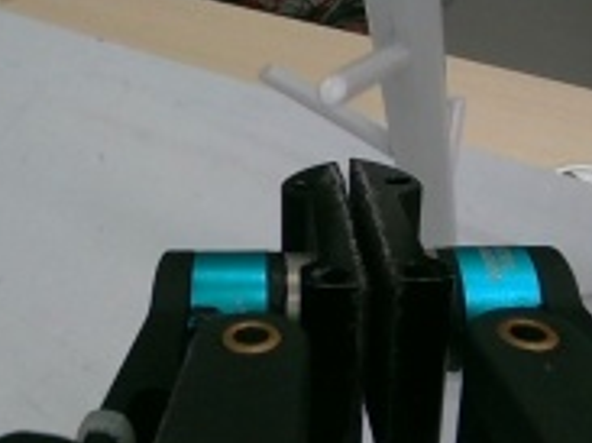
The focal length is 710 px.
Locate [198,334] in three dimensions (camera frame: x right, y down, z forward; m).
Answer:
(-0.010, 0.012, 0.072)

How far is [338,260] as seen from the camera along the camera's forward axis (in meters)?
0.088

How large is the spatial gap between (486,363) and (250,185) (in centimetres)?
36.1

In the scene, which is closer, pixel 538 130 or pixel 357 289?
pixel 357 289

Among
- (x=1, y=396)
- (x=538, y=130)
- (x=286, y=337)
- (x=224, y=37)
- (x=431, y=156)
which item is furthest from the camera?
(x=224, y=37)

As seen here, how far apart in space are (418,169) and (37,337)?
266mm

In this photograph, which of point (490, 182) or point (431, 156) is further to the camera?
point (490, 182)

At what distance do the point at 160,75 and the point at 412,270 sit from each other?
1.454 ft

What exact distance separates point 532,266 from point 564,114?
36.6 centimetres

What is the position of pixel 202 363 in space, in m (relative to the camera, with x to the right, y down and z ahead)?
(-0.009, 0.014, 0.067)

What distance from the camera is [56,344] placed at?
39.3cm

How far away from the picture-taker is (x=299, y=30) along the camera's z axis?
1.694ft

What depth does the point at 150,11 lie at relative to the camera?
0.571 metres

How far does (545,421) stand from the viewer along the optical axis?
60 millimetres

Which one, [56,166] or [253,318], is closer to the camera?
[253,318]

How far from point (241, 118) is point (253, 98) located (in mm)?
17

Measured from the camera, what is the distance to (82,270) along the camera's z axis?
16.46 inches

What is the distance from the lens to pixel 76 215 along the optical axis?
17.46 inches

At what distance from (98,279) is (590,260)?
0.877ft

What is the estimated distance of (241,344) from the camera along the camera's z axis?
71 mm

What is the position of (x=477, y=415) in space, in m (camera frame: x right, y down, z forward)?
(0.019, 0.020, 0.074)

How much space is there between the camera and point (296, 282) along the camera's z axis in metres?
0.088

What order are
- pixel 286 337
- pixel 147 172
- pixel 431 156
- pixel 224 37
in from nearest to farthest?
pixel 286 337, pixel 431 156, pixel 147 172, pixel 224 37
